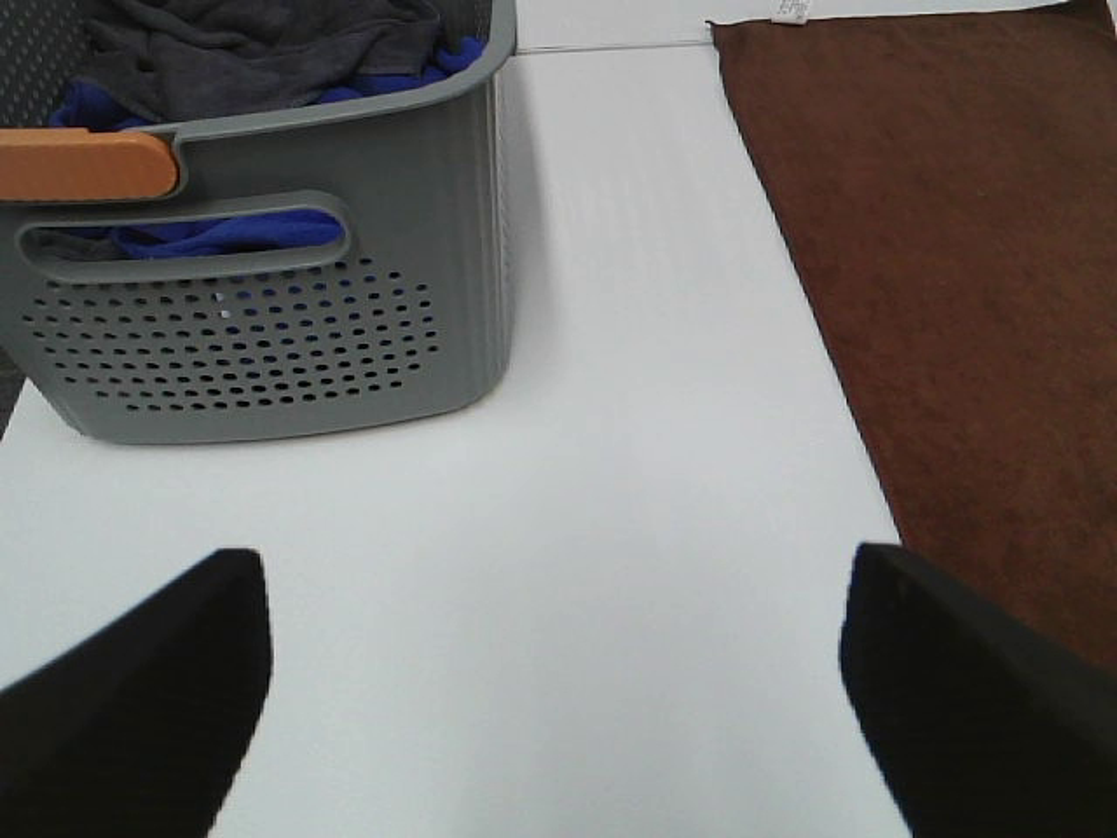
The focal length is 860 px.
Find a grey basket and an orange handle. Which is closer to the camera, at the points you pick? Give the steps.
Grey basket: pixel (264, 330), depth ≈ 37.2 cm
Orange handle: pixel (86, 166), depth ≈ 28.9 cm
Comparison: 28.9 < 37.2
Closer: orange handle
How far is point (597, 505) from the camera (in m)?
0.416
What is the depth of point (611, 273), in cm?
52.4
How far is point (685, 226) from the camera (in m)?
0.552
